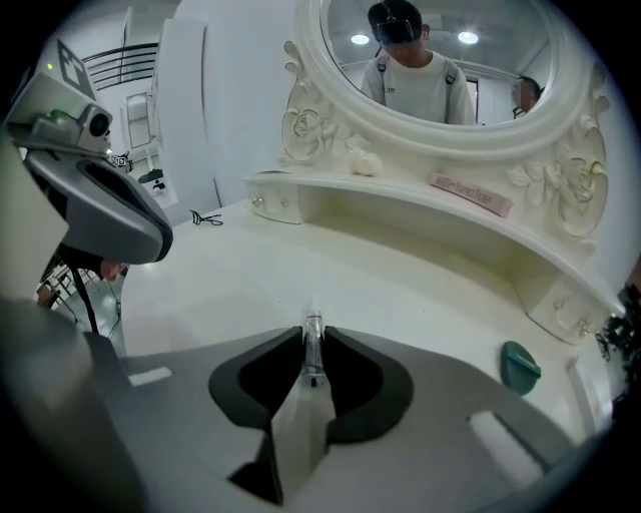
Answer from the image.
From the viewpoint of this photo, the point at 354,303 is 13.8 centimetres away.
The estimated distance from the point at 322,188 to the point at 398,327 is 25.4 centimetres.
In this image, the depth of the point at 378,260 is roughly 19.1 centimetres.
Seen from the camera, the point at 322,188 lies at a depth of 27.5 centimetres.
